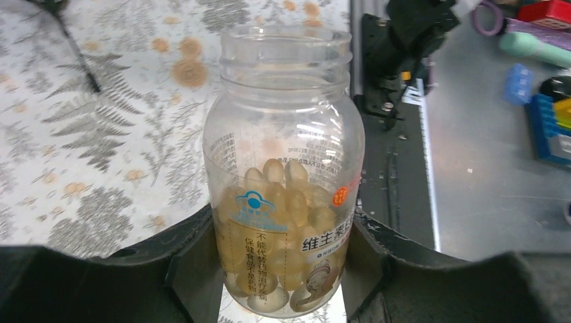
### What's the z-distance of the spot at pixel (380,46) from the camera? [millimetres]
Its depth is about 442 mm.

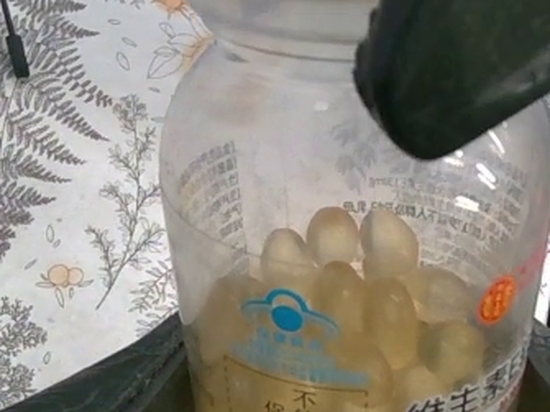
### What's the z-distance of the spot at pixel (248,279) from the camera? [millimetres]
Its depth is about 79 mm.

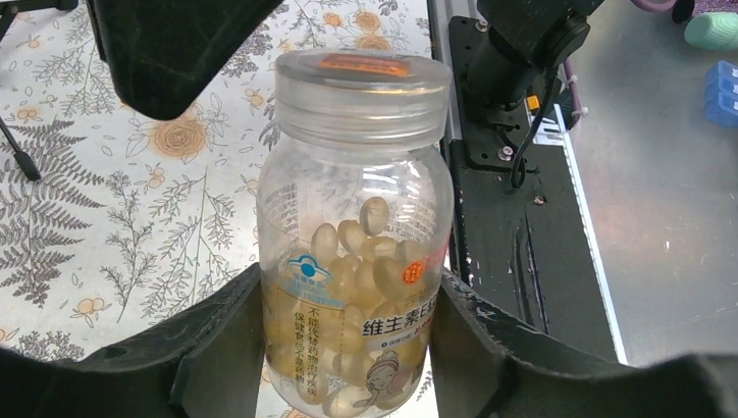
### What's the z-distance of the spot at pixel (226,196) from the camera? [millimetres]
Its depth is about 353 mm.

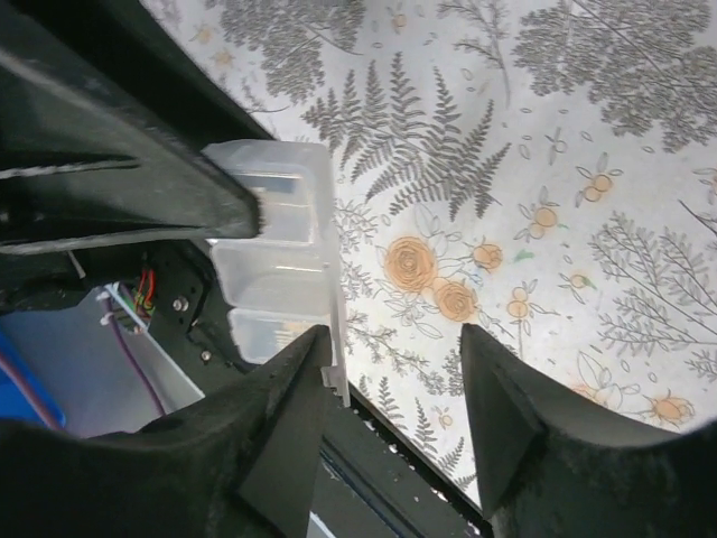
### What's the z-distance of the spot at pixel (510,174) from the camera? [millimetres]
Its depth is about 290 mm.

